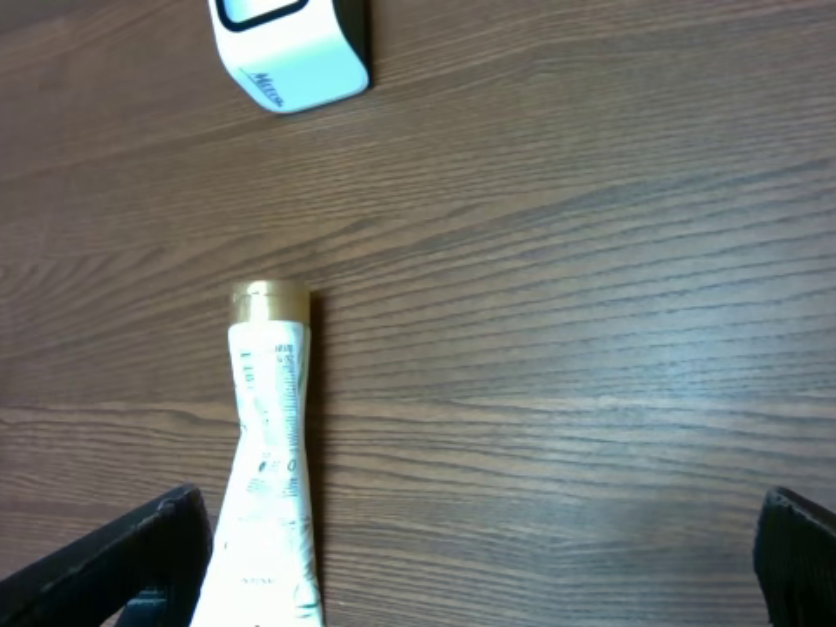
Input: Suppose the arm on whichever side of the frame is closer handles the white tube. Is that the right-side arm?
Output: no
Input: If the camera rolled a half turn around its lens axis, which side of the image would the white tube be on, left or right?
Output: right
Input: Turn the image a quarter turn anticlockwise: which of the white scanner or the white tube is then nearer the right-hand edge?
Output: the white tube
